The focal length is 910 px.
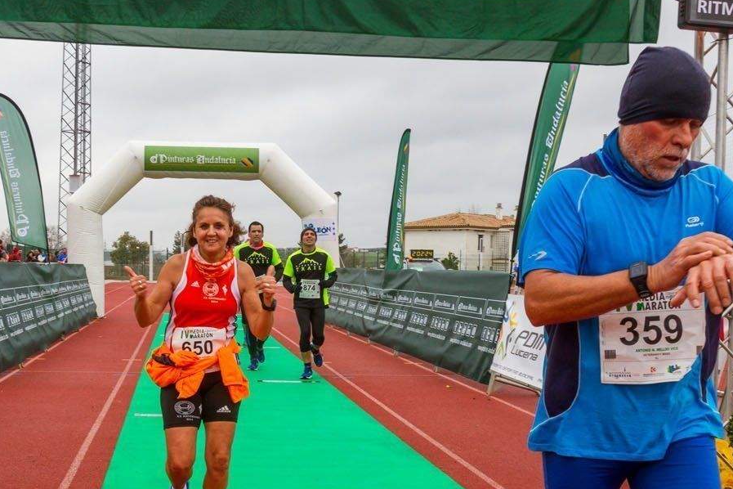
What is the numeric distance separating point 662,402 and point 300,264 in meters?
9.96

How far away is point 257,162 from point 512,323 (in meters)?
13.2

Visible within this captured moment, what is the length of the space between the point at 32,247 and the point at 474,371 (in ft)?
50.7

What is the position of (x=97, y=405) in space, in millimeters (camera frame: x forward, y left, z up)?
(9833, 2992, -1788)

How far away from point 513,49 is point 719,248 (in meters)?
5.12

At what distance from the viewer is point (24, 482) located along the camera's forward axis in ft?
20.9

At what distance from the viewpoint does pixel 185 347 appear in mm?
4887

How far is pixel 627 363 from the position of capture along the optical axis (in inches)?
105

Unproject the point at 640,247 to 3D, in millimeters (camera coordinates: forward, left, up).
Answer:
(2683, -786, -10)

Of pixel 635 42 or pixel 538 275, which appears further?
pixel 635 42

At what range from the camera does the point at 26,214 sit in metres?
22.3

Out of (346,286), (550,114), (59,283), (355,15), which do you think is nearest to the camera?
(355,15)

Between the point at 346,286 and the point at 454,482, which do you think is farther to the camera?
the point at 346,286

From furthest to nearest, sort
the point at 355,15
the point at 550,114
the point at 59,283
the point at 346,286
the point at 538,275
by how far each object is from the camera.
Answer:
the point at 346,286 > the point at 59,283 > the point at 550,114 > the point at 355,15 > the point at 538,275

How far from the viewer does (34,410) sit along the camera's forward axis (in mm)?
9376

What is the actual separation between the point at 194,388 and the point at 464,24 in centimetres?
363

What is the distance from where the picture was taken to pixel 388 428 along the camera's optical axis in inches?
354

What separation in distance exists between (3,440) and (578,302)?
6.76 metres

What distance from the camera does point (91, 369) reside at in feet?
42.8

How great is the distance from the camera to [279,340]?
61.3 feet

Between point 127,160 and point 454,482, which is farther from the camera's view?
point 127,160

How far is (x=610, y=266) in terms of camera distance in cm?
267

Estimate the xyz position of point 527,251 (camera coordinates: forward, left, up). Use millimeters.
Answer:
(2676, -465, -22)
